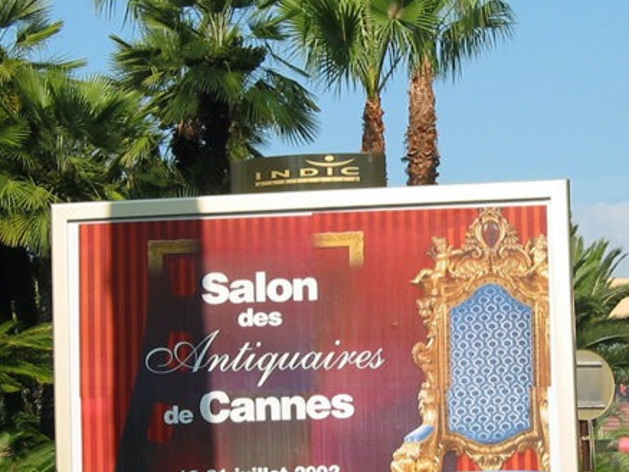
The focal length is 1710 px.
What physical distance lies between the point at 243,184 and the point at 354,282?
44.7 inches

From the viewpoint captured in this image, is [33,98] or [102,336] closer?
[102,336]

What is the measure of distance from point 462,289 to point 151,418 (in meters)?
2.08

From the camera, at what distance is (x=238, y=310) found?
1064 cm

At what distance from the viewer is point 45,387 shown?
21222mm

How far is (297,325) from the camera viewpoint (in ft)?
34.7

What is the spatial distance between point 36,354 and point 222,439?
6.75 metres

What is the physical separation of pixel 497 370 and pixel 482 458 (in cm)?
54

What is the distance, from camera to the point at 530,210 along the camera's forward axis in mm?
10393

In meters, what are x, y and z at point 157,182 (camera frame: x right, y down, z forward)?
(-2.38, -0.81, 26.53)

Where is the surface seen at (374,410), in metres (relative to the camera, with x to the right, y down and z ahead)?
(0.37, 1.06, 10.41)

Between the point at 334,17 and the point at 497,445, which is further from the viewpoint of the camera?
the point at 334,17

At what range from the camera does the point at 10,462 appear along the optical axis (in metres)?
14.7

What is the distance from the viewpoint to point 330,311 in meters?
10.5

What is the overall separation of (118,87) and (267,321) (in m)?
16.6

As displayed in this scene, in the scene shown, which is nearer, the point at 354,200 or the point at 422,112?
the point at 354,200

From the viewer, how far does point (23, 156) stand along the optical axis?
2524cm

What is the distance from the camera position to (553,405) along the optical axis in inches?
403

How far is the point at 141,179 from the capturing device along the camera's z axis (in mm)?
26867

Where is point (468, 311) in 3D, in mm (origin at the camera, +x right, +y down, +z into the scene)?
(937, 458, 10404)

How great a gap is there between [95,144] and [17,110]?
1.50 metres
